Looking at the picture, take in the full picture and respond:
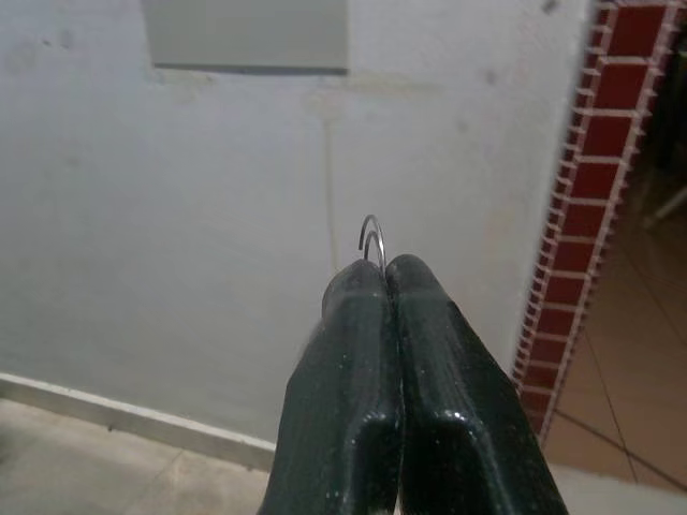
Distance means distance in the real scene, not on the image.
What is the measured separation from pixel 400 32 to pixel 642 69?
266 mm

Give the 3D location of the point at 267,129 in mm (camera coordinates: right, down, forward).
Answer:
(-107, -181, 629)

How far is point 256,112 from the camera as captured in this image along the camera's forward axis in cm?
62.2

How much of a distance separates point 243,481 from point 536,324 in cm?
72.2

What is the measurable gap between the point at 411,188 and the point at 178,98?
36.9 centimetres

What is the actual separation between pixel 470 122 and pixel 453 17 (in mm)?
123

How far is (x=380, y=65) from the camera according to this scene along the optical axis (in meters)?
0.55

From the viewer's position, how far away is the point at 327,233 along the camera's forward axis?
68.0 cm

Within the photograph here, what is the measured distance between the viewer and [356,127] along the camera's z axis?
0.59 m

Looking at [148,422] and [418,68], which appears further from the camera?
[148,422]

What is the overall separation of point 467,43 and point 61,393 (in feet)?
3.86

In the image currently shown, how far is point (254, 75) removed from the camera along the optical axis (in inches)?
23.54

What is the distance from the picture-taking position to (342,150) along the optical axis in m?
0.61

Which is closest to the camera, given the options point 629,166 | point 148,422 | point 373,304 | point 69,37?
point 373,304

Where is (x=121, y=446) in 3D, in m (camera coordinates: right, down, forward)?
(-0.522, 0.457, 1.032)

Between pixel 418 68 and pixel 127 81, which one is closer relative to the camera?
pixel 418 68

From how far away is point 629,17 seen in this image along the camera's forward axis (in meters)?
0.44

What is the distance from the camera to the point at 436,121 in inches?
22.10

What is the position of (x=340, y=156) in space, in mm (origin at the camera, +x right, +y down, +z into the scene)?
(-1, -140, 618)

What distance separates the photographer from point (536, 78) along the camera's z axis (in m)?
0.51

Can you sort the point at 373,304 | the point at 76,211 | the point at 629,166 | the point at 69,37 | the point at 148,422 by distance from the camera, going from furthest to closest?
the point at 148,422 > the point at 76,211 > the point at 69,37 > the point at 629,166 > the point at 373,304

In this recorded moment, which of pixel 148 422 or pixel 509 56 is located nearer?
pixel 509 56

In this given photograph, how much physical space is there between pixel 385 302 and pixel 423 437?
2.4 centimetres
